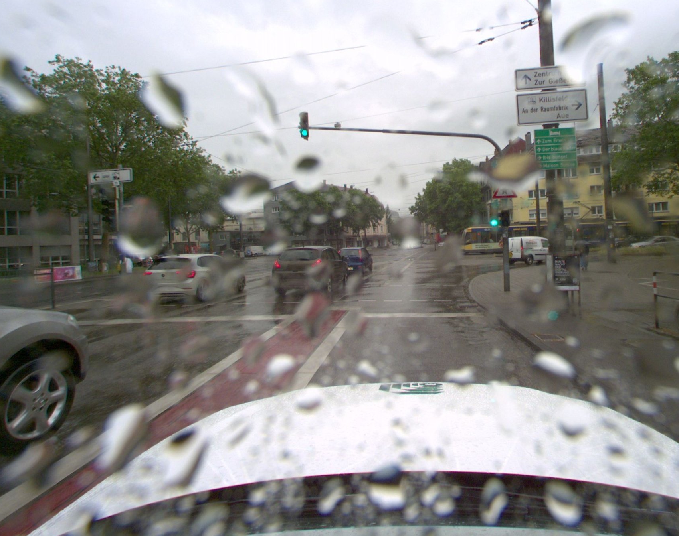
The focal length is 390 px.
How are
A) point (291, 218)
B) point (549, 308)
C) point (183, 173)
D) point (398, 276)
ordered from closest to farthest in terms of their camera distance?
point (549, 308) → point (398, 276) → point (183, 173) → point (291, 218)

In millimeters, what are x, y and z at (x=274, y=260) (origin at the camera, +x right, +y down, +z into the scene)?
(-1850, -254, 12331)

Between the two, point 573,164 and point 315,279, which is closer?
point 573,164

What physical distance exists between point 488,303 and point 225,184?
74.6 m

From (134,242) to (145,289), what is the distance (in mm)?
3246

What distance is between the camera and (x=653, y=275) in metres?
6.01

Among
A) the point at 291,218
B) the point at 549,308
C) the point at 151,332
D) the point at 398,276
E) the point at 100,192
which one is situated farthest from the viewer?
the point at 291,218

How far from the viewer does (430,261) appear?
3007cm

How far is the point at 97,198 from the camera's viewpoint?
4269cm

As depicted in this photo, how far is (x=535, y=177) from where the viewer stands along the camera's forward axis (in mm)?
8958

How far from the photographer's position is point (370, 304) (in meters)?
10.3

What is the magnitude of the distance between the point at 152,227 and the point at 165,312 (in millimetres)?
2416

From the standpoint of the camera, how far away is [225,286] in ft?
46.1

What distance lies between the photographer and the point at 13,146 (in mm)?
36316

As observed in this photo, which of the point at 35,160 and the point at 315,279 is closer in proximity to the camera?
the point at 315,279

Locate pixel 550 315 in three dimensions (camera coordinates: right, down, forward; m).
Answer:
(4.37, 0.99, 7.46)

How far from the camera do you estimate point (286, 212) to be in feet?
260

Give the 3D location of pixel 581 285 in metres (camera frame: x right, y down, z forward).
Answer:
(8.42, 0.65, 12.31)

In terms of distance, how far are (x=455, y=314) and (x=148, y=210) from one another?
449 inches

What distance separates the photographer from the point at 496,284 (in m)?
14.0

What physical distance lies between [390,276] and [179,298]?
993 centimetres

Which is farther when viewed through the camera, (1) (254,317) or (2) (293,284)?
(2) (293,284)

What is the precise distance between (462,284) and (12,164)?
1801 inches
